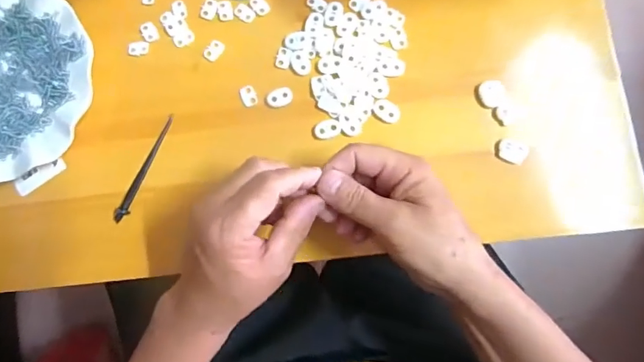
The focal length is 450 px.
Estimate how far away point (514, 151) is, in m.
0.366
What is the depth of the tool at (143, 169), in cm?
39.6
